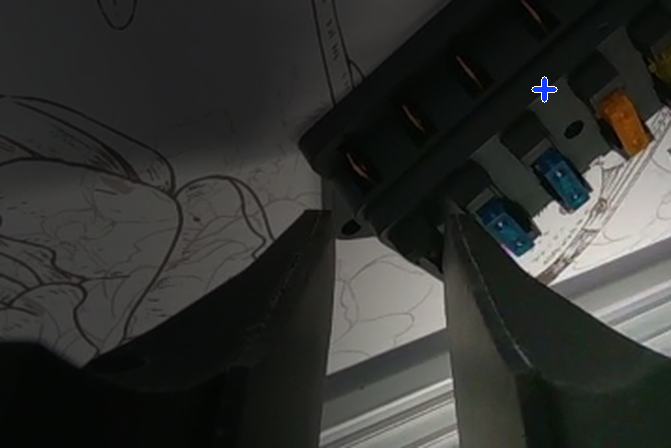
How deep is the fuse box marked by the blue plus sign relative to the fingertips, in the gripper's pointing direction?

1.7 cm.

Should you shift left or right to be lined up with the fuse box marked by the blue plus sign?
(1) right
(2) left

1

